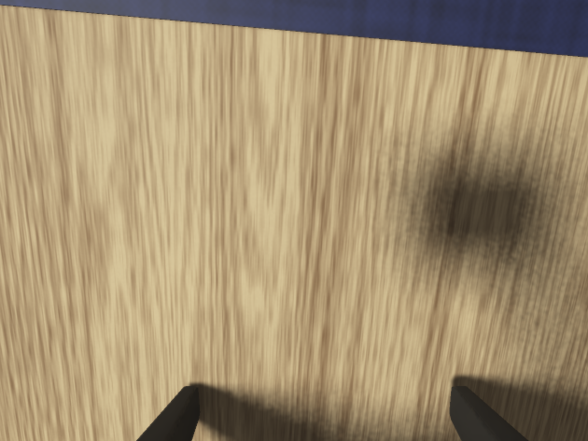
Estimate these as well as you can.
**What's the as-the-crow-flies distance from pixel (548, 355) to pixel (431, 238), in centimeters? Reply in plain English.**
Roughly 5.9 cm.

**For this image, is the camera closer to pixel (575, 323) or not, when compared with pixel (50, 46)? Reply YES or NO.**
NO.

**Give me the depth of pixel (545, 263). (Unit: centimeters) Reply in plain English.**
Looks like 11.1 cm.

